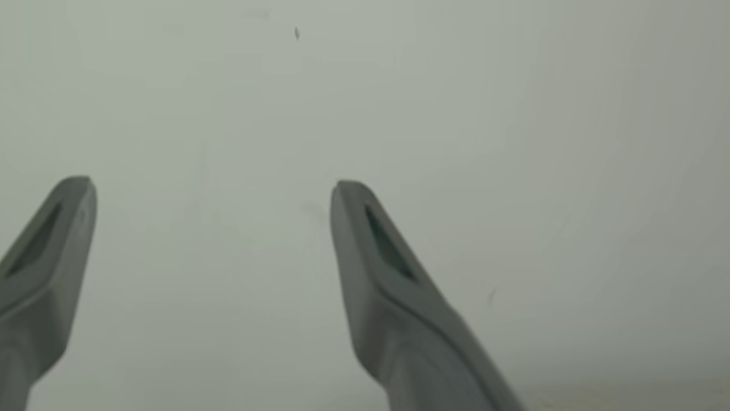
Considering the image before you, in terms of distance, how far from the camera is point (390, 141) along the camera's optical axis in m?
0.531

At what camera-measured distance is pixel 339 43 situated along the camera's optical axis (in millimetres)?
495

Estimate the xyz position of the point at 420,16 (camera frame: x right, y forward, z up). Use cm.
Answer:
(4.3, 50.1, 15.3)

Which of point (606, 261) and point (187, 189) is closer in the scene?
point (187, 189)

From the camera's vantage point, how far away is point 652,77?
0.554m

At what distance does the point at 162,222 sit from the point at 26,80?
0.557ft

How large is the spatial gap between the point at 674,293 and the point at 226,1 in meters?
0.484

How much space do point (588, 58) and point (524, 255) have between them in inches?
7.03

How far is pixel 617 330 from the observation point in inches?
24.93

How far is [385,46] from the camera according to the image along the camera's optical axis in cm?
50.3

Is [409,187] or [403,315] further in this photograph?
[409,187]

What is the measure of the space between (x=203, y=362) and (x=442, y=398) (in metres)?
0.535

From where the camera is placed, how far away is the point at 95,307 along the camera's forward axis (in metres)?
0.530

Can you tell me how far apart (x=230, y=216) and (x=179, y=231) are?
4.7 centimetres

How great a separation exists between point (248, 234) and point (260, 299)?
0.214ft

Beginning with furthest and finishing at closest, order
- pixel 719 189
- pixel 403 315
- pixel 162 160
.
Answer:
pixel 719 189, pixel 162 160, pixel 403 315

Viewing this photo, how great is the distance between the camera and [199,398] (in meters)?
0.582

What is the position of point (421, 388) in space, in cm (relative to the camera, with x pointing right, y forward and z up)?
(0.6, 7.8, -2.2)

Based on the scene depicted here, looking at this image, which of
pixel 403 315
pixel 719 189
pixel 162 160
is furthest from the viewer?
pixel 719 189

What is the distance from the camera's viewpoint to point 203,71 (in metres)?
0.480

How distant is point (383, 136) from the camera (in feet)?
1.733

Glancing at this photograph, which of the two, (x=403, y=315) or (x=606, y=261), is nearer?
(x=403, y=315)

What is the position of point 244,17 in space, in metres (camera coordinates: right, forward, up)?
(-0.096, 0.473, 0.153)
